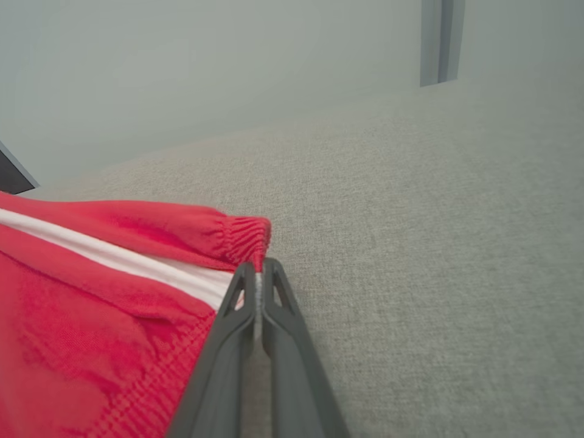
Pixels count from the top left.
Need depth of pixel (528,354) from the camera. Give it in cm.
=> 11.3 cm
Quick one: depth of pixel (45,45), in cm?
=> 48.4 cm
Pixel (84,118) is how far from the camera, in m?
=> 0.584 m
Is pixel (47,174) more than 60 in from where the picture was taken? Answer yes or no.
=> no
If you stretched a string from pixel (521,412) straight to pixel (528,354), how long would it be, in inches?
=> 0.8 in
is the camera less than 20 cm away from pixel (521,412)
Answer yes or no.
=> yes
